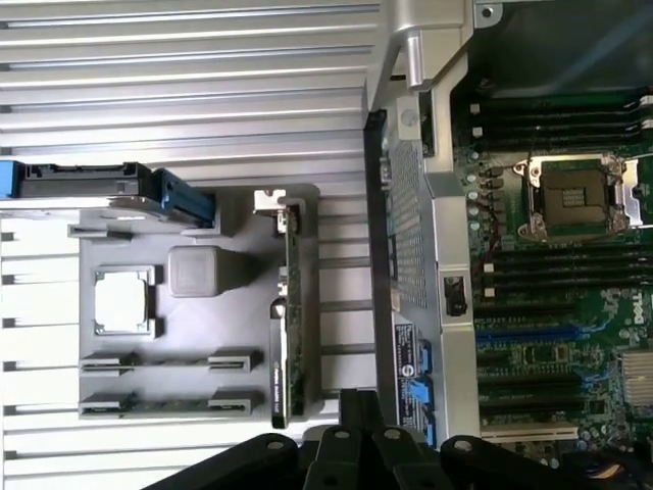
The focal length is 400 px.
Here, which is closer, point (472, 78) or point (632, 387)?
point (472, 78)

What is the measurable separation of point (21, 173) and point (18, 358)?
23.9cm

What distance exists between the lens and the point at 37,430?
0.365m

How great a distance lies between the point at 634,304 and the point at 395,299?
0.703 feet

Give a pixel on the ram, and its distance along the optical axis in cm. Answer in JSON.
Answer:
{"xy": [167, 361], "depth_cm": 35.6}

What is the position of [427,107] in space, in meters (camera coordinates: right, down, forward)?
(0.056, -0.078, 0.221)

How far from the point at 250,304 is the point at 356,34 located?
273mm

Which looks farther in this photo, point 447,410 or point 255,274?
point 255,274

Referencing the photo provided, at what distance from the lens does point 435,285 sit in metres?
0.205

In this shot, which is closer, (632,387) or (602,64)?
(602,64)

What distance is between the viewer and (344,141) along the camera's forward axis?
377 mm

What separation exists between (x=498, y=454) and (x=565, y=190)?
0.325m

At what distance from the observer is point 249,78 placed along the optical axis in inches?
14.99

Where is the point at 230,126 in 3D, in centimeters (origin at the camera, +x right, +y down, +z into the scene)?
(-9.0, -11.7, 37.9)

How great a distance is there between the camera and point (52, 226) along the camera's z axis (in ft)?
1.225

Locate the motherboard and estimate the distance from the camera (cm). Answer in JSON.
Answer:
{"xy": [551, 336], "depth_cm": 34.2}

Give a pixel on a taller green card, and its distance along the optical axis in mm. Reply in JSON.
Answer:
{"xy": [295, 317], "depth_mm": 311}

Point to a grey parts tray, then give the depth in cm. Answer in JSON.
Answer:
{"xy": [235, 336], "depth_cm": 36.0}

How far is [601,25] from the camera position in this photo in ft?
0.789

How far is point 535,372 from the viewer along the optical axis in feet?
1.138

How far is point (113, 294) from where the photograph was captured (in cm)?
34.8
